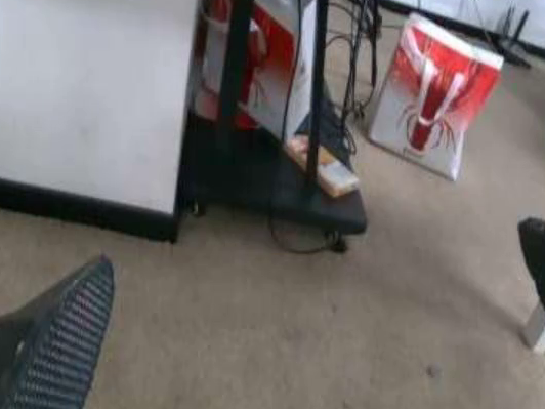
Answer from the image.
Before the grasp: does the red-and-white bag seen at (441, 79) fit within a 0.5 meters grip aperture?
yes
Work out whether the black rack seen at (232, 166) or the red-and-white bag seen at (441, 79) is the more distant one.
the red-and-white bag
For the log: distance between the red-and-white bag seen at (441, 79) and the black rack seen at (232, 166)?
approximately 0.68 meters
